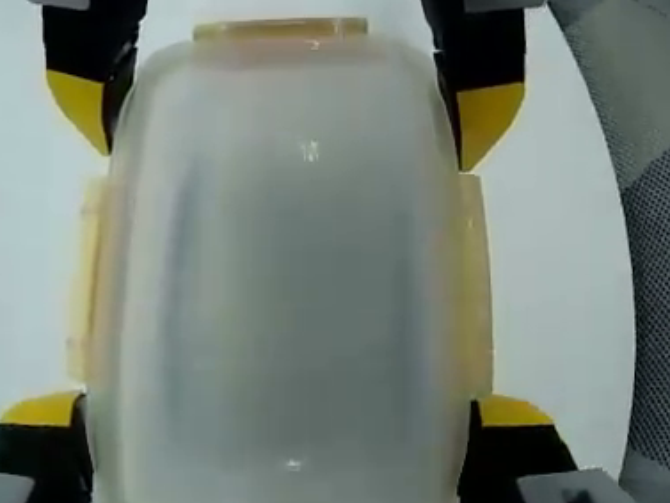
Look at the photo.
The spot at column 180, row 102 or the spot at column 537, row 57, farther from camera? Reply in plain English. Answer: Seen from the camera, of the spot at column 180, row 102 and the spot at column 537, row 57 the further one is the spot at column 537, row 57.
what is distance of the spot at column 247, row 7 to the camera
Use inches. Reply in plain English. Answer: The range from the camera to the spot at column 247, row 7 is 8 in.
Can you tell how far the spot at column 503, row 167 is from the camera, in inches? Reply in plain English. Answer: The spot at column 503, row 167 has a depth from the camera of 7 in.
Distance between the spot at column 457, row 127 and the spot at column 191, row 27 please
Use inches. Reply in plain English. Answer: Measured point to point, the spot at column 457, row 127 and the spot at column 191, row 27 are 7 in apart.
